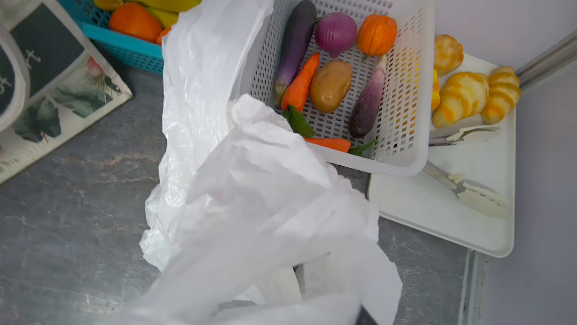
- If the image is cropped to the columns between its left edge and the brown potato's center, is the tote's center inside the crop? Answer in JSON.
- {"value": "yes"}
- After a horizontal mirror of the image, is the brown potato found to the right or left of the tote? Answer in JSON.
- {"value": "left"}
